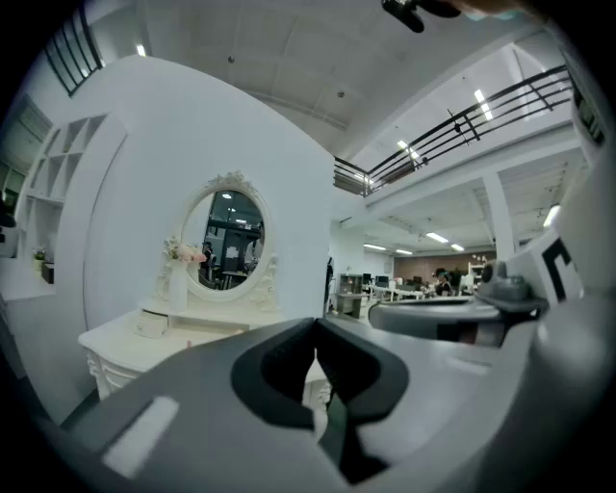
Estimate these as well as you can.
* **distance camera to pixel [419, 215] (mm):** 2899
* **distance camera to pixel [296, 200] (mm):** 900
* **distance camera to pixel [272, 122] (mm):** 883
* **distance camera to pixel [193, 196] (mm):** 642
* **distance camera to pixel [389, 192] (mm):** 2633
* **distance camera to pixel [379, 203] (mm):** 2903
